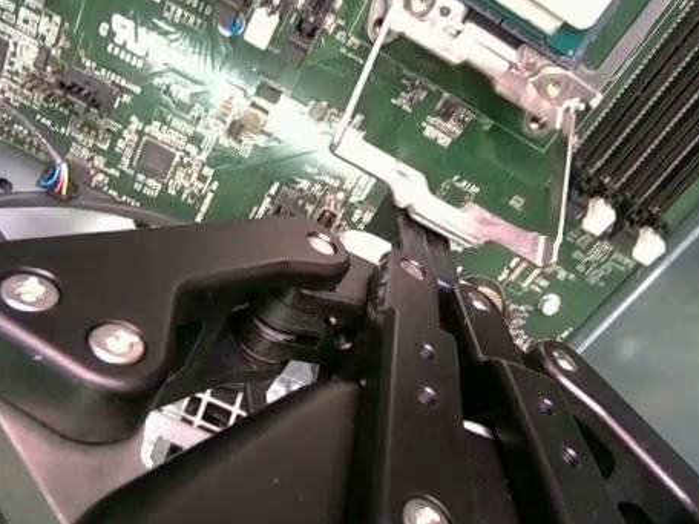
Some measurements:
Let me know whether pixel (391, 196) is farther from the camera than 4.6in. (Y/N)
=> Y.
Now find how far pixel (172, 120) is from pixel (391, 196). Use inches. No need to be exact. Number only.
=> 3
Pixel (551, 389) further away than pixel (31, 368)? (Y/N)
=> Y.
